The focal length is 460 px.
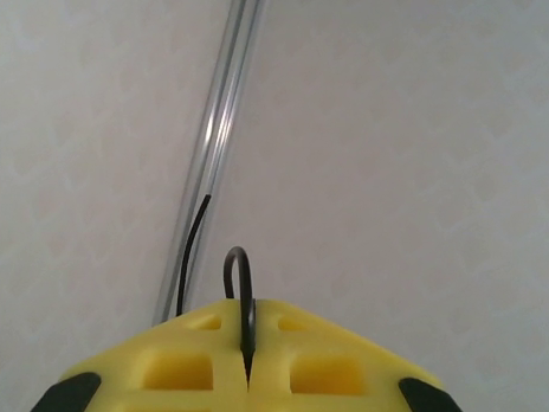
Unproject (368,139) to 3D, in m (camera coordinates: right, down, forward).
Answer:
(0.116, -0.083, 0.577)

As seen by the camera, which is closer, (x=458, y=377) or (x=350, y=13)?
(x=458, y=377)

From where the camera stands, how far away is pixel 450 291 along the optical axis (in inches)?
20.60

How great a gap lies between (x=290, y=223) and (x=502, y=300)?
0.251 m

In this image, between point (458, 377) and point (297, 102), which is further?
point (297, 102)

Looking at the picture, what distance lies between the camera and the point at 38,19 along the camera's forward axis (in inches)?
13.85

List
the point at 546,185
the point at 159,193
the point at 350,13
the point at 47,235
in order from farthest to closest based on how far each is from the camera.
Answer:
the point at 350,13, the point at 159,193, the point at 546,185, the point at 47,235

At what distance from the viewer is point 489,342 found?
50.3 centimetres

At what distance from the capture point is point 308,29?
2.052 feet

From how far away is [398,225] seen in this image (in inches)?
21.71

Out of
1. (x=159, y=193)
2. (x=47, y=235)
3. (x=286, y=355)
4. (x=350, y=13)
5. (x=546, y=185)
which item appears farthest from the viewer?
(x=350, y=13)

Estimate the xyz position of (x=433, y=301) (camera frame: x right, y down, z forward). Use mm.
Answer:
(176, 105, 528)

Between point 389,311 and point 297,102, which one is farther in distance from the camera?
point 297,102

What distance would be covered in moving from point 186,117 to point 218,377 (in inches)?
21.66

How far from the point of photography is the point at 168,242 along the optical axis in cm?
61.1

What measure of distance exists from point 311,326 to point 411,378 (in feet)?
0.064

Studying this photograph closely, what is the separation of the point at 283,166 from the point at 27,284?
337 millimetres

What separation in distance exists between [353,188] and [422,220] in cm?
8.9

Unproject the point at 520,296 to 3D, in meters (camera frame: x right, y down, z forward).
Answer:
(0.255, 0.093, 0.499)

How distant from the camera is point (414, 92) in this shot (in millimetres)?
564

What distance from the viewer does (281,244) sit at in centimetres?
60.1

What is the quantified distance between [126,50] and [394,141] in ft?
1.071

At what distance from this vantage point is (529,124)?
1.691 ft
